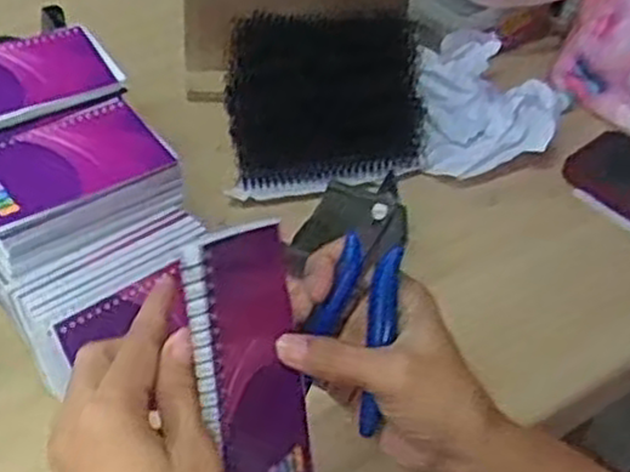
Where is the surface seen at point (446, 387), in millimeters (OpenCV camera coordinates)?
(60, 70, 398)

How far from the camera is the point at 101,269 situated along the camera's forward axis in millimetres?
547

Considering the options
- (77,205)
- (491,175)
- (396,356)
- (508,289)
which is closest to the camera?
(396,356)

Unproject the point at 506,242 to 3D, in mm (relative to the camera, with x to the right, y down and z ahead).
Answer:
(158, 6, 734)

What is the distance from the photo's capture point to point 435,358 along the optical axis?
0.403 m

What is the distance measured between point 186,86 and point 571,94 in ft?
1.243

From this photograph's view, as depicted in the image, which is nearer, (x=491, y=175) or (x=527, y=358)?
(x=527, y=358)

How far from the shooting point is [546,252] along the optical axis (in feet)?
2.385

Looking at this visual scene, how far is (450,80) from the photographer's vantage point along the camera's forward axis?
2.723 feet

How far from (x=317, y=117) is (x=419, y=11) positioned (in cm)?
16.2

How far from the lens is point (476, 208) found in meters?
0.759

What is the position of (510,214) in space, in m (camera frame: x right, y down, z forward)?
(0.165, -0.017, 0.756)

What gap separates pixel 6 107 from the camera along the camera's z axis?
0.591 metres

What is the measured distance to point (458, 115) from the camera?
832 mm

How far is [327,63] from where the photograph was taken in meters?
0.789

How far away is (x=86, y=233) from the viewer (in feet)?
1.794

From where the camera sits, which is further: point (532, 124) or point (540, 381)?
point (532, 124)

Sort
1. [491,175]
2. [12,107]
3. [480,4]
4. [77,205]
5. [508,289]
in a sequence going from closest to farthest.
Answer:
[77,205] → [12,107] → [508,289] → [491,175] → [480,4]

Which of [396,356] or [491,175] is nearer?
[396,356]

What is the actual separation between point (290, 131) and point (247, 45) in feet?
0.281

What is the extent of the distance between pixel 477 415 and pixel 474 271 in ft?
1.020

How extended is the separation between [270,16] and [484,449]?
51.2 cm

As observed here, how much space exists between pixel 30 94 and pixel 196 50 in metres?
0.260
